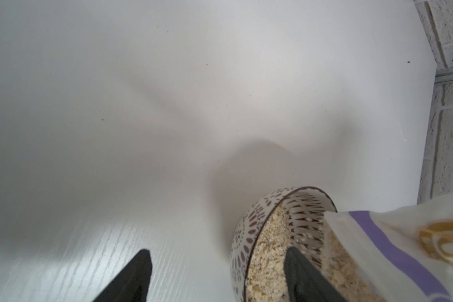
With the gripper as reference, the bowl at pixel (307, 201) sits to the right.
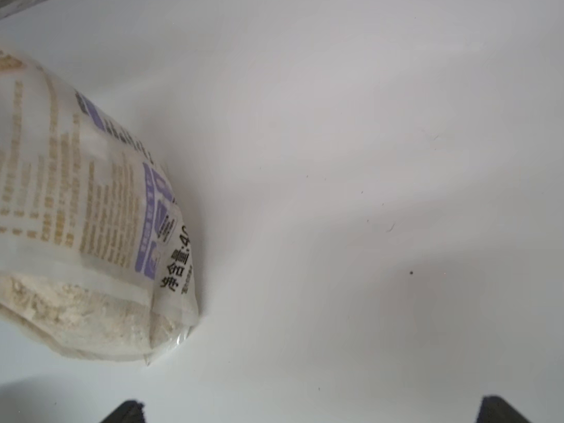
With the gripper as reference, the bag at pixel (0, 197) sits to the left.
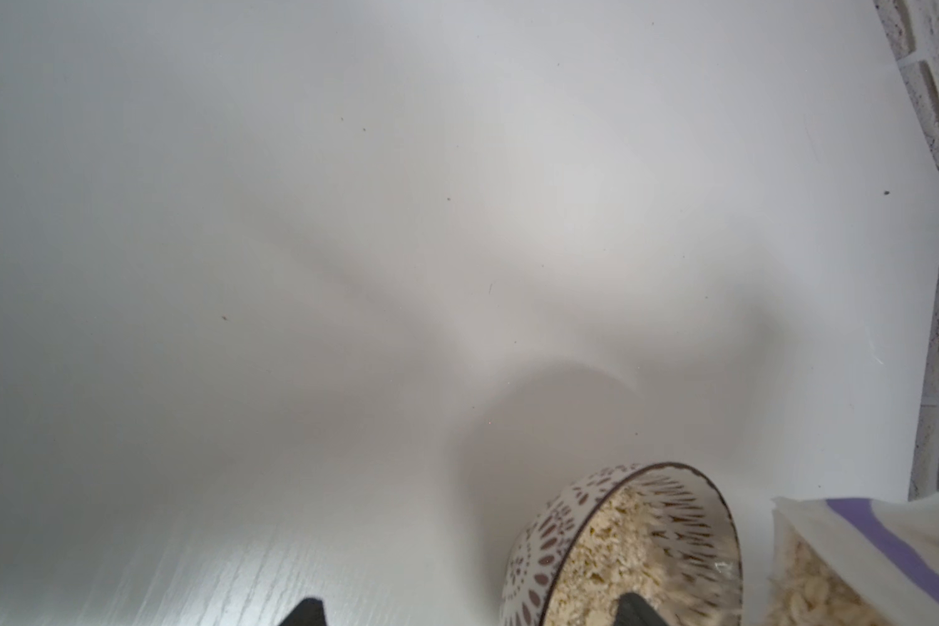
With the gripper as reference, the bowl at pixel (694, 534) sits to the right.
